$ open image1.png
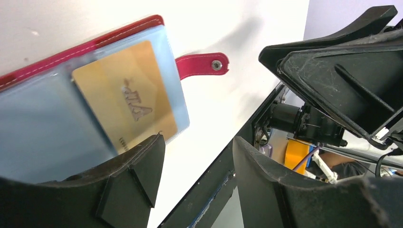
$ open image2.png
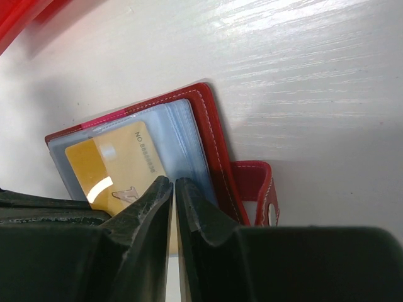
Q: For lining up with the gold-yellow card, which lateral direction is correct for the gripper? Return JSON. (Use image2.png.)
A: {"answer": "left"}
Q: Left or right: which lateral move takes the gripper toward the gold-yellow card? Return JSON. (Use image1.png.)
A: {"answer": "left"}
